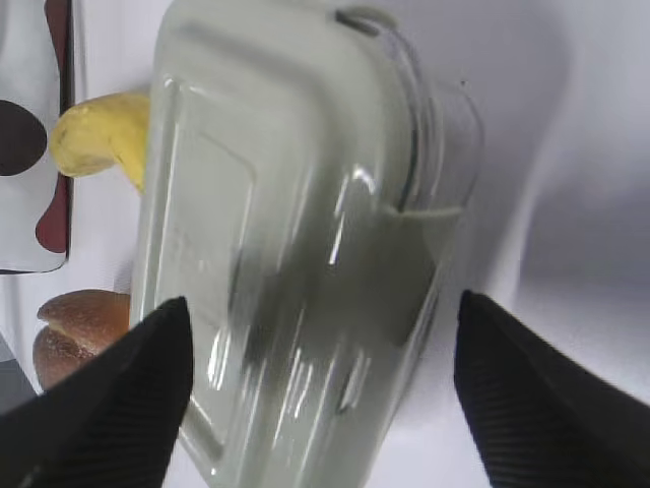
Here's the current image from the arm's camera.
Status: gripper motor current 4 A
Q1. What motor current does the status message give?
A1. 4 A

Q2. whats closer to the camera the point at x=75, y=326 or the lunch box at x=285, y=204
A2. lunch box

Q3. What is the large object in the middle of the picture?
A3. A pale grey-green container

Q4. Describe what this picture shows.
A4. A pale grey-green container with rounded corners lies on a light surface between two dark gripper fingers, with a yellow object, a brown object and part of a white and dark red item to its left.

